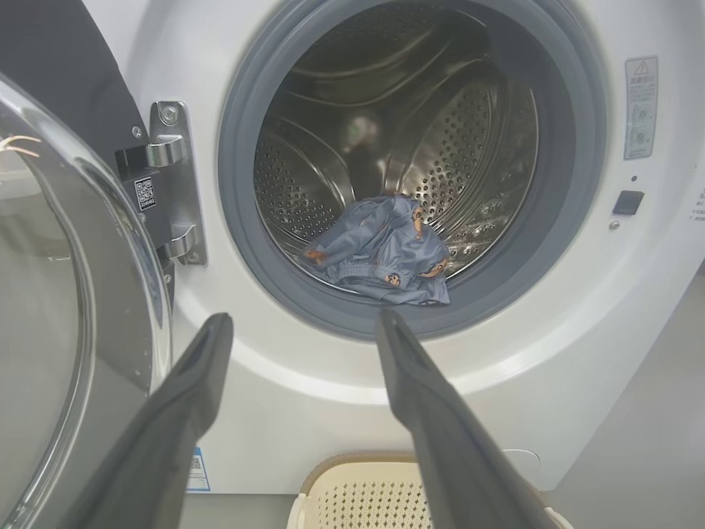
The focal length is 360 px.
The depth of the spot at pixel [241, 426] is 41.8 cm.
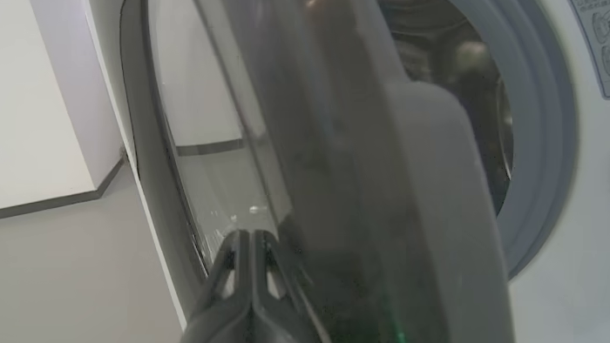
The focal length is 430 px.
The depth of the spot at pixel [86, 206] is 166.6 cm.
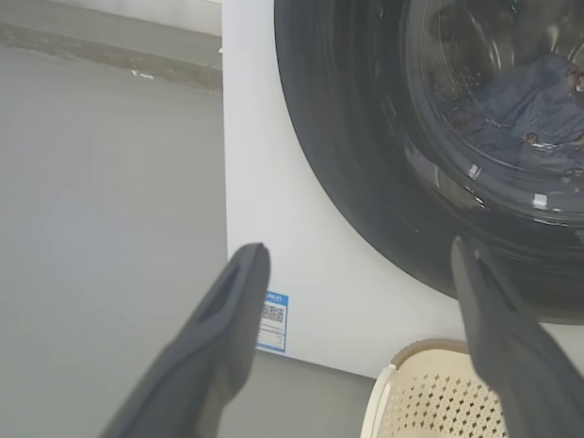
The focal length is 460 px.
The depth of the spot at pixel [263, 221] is 49.9 cm.
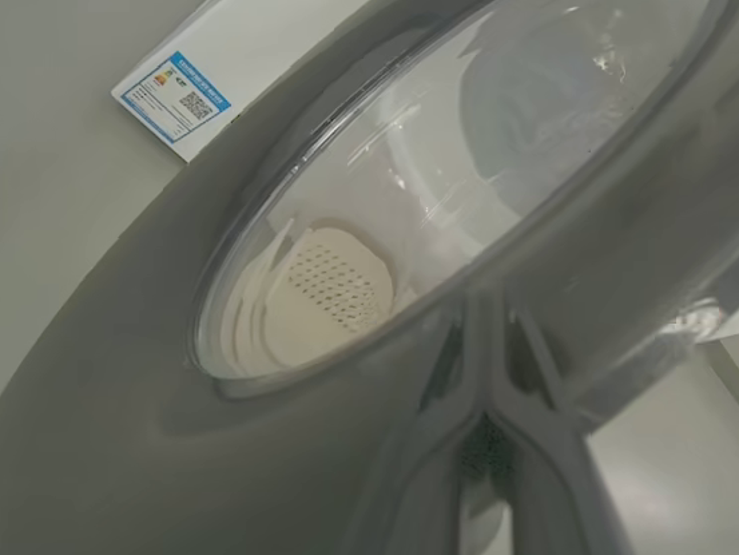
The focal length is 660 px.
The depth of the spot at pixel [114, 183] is 75.8 cm.
